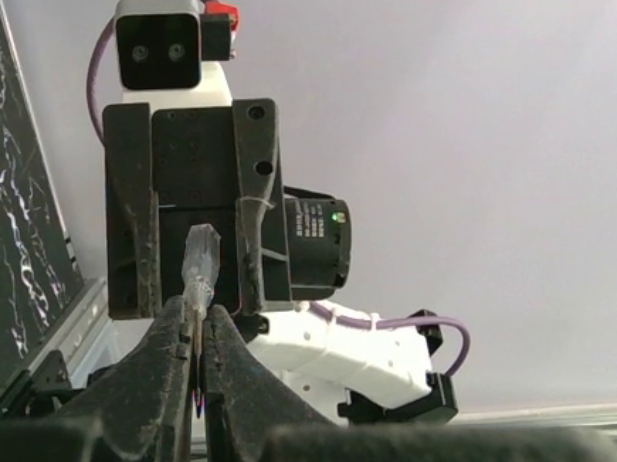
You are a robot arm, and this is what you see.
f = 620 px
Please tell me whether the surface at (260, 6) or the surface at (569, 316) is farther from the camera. the surface at (569, 316)
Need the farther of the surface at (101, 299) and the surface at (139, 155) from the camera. the surface at (101, 299)
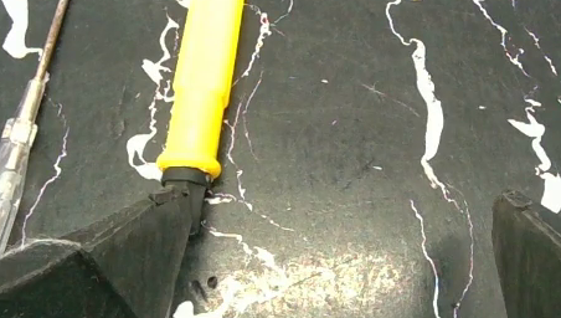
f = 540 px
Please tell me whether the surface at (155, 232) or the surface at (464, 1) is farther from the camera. the surface at (464, 1)
